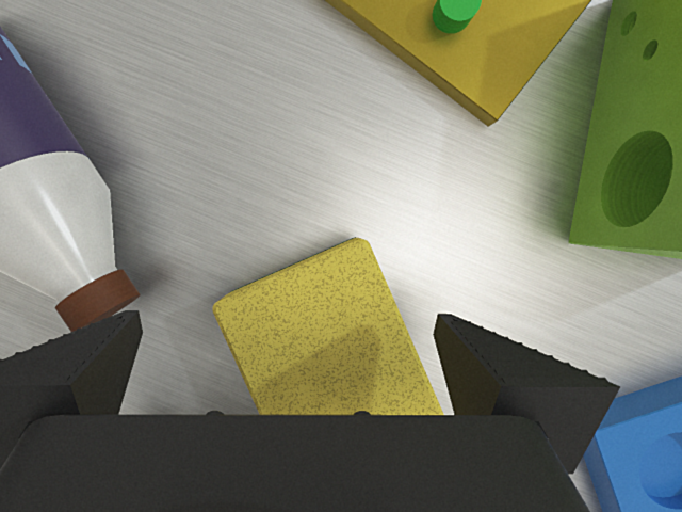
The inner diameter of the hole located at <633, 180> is 3.6 centimeters.
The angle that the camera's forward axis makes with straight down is 5 degrees.
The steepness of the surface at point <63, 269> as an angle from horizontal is 30 degrees.
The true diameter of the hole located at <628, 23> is 0.9 centimeters.
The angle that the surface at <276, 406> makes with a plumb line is 90 degrees.
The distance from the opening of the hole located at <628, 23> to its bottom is 0.3 centimeters.
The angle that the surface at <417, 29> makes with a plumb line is 90 degrees.
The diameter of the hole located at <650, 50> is 0.7 centimeters.
